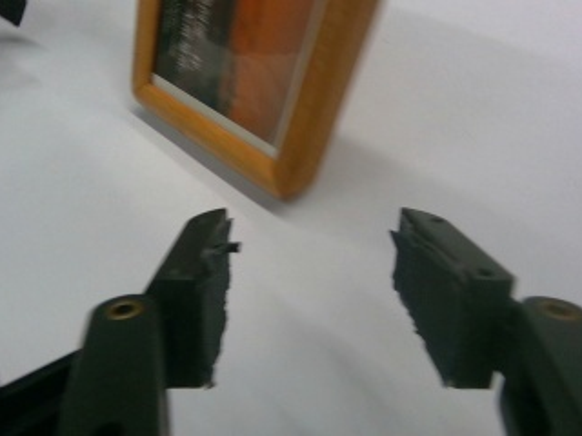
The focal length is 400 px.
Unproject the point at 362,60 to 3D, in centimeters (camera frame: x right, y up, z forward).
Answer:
(4.6, 10.1, 25.5)

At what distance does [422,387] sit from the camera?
0.137 meters

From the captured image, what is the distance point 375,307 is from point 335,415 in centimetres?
4.2

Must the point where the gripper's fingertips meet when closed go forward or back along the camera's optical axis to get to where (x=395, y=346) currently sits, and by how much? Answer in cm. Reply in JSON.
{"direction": "forward", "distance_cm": 3.3}

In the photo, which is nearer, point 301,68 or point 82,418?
point 82,418

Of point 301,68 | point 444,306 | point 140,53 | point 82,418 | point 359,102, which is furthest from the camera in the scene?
point 359,102

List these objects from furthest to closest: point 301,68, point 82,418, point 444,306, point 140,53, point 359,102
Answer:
point 359,102 → point 140,53 → point 301,68 → point 444,306 → point 82,418

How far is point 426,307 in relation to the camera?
8.6 cm

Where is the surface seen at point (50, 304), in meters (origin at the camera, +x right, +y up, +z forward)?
(-0.098, -0.035, 0.157)

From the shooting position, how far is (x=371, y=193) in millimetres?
189

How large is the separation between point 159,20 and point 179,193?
3.51 inches

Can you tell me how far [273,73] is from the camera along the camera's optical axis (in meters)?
0.166

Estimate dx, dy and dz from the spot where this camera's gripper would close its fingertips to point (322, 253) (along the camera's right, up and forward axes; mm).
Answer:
(8, -9, 57)

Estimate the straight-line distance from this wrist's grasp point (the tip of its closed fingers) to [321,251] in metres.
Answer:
0.059

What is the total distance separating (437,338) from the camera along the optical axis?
8.1 centimetres

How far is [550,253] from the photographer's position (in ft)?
0.549

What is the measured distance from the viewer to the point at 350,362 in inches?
5.60

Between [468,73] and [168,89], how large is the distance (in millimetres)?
179

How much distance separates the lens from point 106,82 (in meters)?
0.248

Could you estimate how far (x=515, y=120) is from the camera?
0.715 ft

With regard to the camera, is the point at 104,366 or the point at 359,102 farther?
the point at 359,102

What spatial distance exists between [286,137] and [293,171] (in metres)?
0.015

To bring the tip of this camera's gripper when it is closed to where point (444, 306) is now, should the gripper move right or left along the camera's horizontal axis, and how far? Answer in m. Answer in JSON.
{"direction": "right", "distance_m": 0.024}

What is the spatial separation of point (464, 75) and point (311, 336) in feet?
0.625

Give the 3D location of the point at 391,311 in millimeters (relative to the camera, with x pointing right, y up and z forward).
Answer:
(39, -36, 153)

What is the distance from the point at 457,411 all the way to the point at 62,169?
20.8cm
